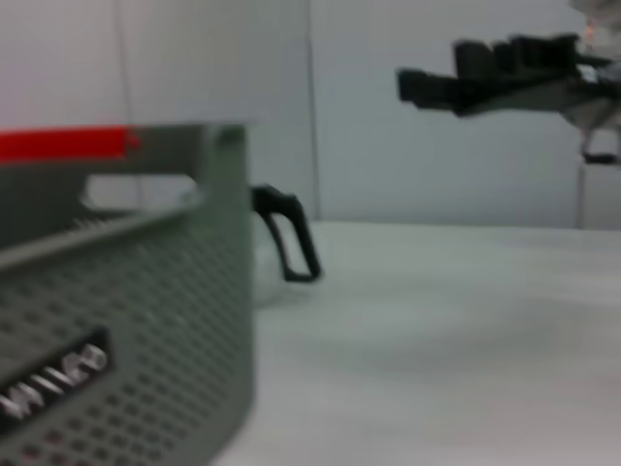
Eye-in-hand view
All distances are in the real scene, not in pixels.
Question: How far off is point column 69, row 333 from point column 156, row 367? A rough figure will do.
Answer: 58 mm.

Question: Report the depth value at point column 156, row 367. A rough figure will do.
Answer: 285 mm.

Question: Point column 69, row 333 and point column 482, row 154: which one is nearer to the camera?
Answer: Point column 69, row 333.

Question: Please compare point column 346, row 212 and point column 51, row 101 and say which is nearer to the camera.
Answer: Point column 51, row 101.

